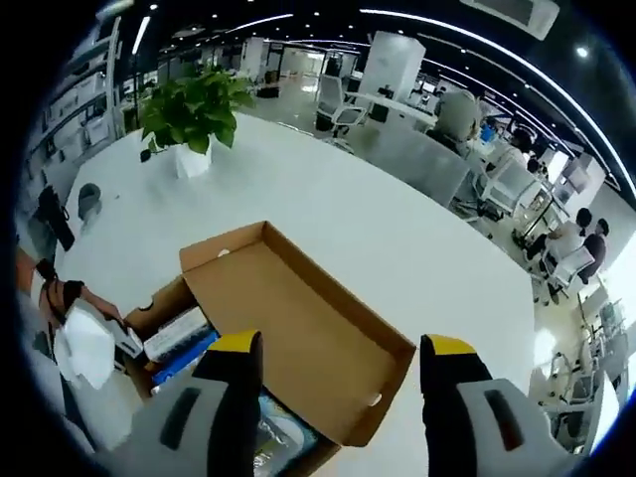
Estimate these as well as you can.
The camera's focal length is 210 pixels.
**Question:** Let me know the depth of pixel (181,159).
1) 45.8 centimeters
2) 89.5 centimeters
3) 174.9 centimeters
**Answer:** 1)

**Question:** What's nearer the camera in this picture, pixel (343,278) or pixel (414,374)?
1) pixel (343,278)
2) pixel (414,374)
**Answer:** 2)

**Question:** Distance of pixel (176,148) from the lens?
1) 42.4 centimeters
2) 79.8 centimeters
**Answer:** 1)

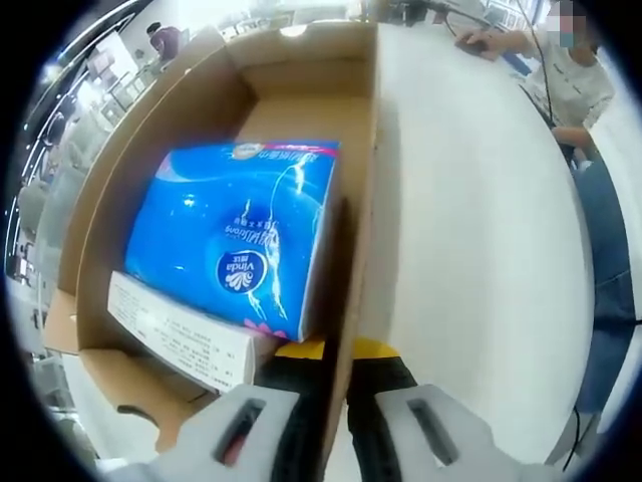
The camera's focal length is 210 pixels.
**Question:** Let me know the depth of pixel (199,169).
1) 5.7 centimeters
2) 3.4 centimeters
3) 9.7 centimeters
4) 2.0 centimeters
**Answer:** 3)

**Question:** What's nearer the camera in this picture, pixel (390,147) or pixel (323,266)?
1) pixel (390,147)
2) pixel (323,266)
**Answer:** 2)

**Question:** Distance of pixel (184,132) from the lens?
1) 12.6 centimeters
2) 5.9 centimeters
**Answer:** 1)

